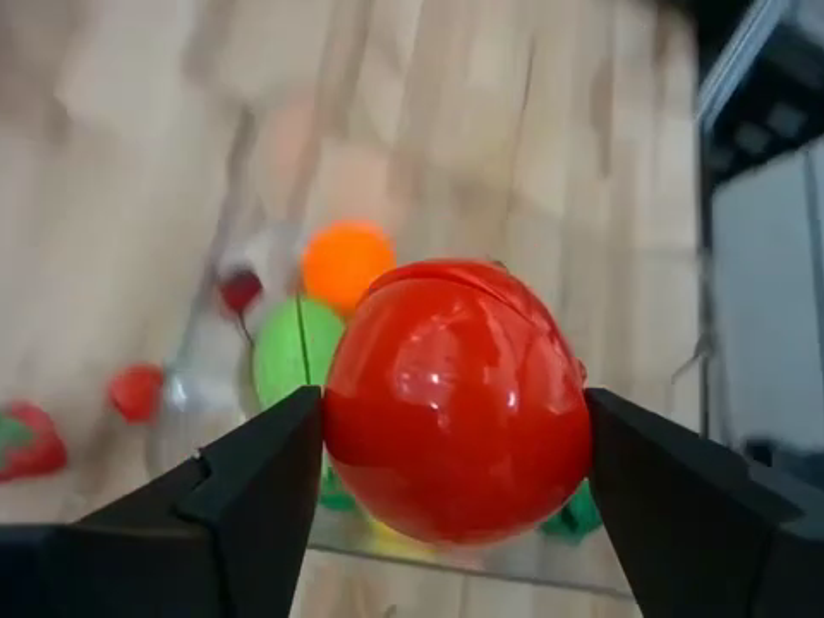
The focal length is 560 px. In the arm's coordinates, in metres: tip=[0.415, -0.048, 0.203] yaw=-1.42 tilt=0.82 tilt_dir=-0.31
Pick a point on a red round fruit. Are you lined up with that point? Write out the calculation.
Red round fruit: pixel (459, 404)
Where the gripper would land, going straight down: (452, 411)
Offset right in the picture ≈ -0.006 m
Offset up in the picture ≈ -0.002 m
Picture right, in the arm's axes = (cos(yaw), sin(yaw)) = (cos(-1.42), sin(-1.42)) = (0.150, -0.989)
Picture up, in the arm's axes = (-sin(yaw), cos(yaw)) = (0.989, 0.150)
Move = offset right · picture right + offset up · picture up = -0.006 · (0.150, -0.989) + (-0.002) · (0.989, 0.150) = (-0.003, 0.006) m
Goal = tip + move = (0.415, -0.048) + (-0.003, 0.006) = (0.412, -0.042) m
Distance to move = √((-0.003)² + 0.006²) = 0.007 m
Lined up (within 0.02 m)? 0.007 < 0.02, so yes
